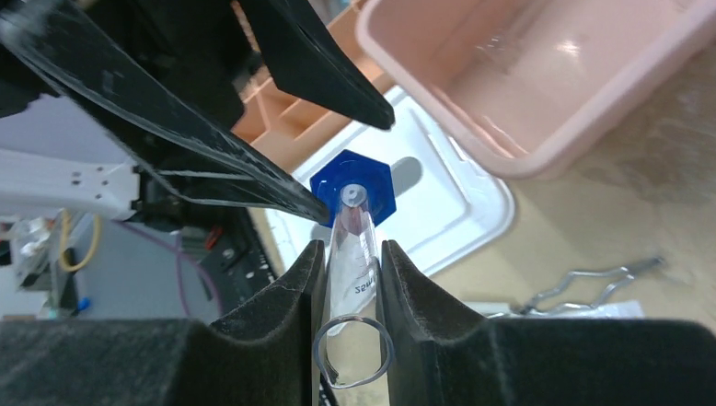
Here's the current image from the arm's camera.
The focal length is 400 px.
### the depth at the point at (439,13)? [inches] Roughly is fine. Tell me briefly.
15 inches, roughly.

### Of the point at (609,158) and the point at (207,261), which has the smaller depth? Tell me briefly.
The nearer one is the point at (609,158).

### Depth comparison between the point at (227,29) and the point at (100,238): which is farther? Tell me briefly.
The point at (100,238) is farther.

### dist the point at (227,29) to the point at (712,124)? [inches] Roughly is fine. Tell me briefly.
The distance is about 15 inches.

